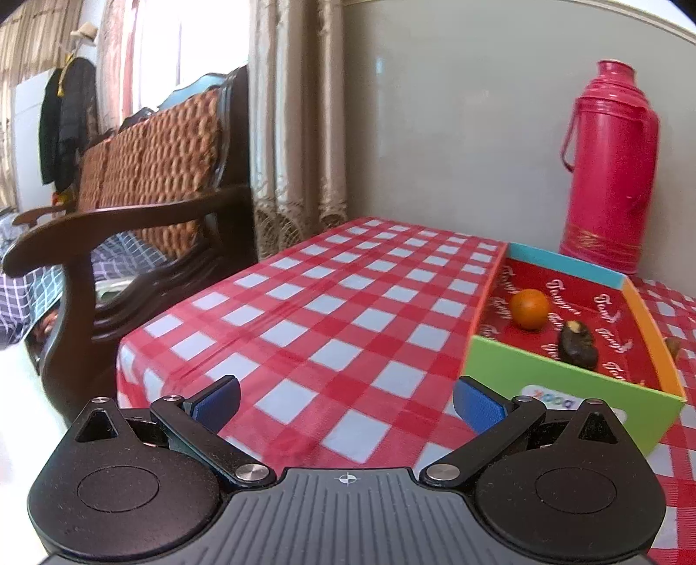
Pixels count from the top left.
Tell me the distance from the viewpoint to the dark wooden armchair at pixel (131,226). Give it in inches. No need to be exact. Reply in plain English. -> The camera is separated from the dark wooden armchair at pixel (131,226) by 19 in.
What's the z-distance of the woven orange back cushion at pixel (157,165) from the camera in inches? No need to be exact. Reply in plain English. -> Relative to the camera, the woven orange back cushion at pixel (157,165) sits at a depth of 33 in.
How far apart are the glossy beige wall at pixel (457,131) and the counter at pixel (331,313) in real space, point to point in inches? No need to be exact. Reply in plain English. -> The estimated distance from the counter at pixel (331,313) to the glossy beige wall at pixel (457,131) is 19 in.
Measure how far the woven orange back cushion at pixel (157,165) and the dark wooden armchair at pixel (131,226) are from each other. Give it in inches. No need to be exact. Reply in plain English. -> In the real scene, the woven orange back cushion at pixel (157,165) and the dark wooden armchair at pixel (131,226) are separated by 19 in, point to point.
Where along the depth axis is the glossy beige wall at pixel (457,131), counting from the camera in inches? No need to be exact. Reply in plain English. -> Judging by eye, the glossy beige wall at pixel (457,131) is 22 in from the camera.
